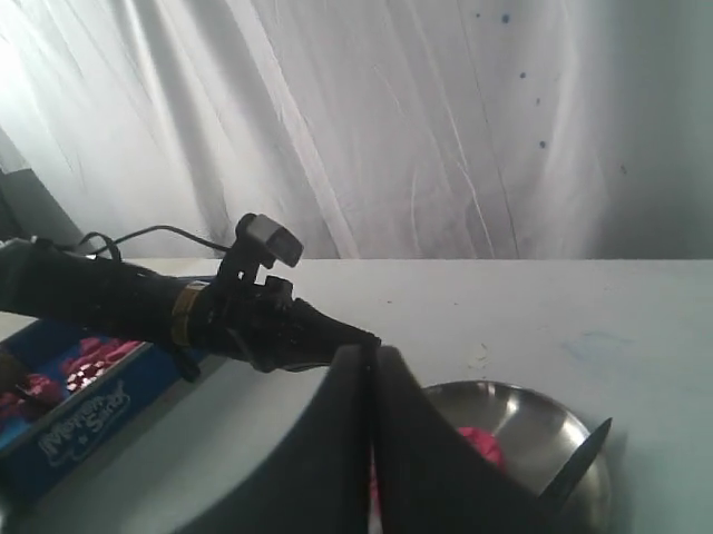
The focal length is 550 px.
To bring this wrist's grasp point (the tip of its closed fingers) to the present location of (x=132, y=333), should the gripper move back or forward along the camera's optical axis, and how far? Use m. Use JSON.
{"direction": "forward", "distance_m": 0.322}

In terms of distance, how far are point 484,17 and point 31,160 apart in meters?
1.83

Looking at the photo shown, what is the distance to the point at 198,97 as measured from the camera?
1264 millimetres

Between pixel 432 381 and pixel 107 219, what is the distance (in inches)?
61.85

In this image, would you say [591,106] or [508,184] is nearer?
[591,106]

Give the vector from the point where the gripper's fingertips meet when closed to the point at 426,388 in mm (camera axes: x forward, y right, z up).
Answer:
(482, 78, -127)

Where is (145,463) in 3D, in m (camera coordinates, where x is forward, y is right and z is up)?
(0.655, -0.248, -0.260)

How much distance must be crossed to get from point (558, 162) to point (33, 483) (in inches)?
31.76

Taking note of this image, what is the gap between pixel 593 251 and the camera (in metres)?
0.85

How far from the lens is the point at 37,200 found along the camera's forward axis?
2181mm

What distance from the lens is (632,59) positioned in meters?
0.71

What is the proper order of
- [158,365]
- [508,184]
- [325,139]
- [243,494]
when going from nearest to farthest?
1. [243,494]
2. [158,365]
3. [508,184]
4. [325,139]

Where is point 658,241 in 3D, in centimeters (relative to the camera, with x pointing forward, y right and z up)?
(78.8, 43.2, 0.3)

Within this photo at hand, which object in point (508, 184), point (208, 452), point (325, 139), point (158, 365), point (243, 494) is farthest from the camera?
point (325, 139)

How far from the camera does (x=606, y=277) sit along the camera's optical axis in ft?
2.35

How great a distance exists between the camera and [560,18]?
735 mm

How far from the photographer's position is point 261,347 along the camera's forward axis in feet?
1.38

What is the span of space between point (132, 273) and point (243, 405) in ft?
1.02

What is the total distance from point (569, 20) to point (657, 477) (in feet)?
1.85

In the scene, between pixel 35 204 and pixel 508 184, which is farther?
pixel 35 204

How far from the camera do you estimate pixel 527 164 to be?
86.2 cm

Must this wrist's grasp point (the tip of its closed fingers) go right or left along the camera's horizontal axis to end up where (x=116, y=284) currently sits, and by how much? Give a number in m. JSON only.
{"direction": "left", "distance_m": 0.189}

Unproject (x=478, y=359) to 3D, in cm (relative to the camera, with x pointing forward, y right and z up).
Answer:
(64.1, 14.3, -13.5)

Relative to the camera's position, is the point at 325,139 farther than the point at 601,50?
Yes

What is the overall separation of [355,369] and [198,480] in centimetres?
57.4

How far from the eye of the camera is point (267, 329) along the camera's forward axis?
42.1cm

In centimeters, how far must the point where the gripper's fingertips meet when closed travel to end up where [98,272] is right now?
37.5
